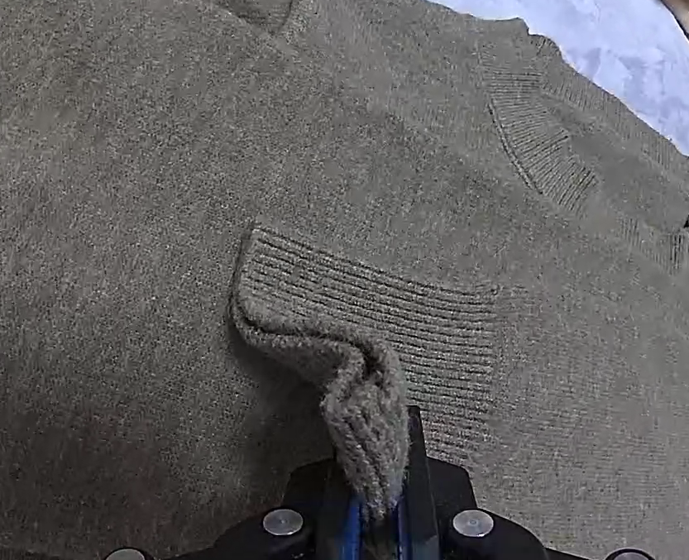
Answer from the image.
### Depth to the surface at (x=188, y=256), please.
Approximately 11.1 centimeters

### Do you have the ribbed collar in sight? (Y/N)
Y

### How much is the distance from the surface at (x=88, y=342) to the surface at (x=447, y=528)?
Approximately 7.9 centimeters

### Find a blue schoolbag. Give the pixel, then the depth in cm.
This image doesn't seem to have a blue schoolbag in it.

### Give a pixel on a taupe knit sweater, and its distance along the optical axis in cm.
(x=178, y=189), 11.3 centimeters

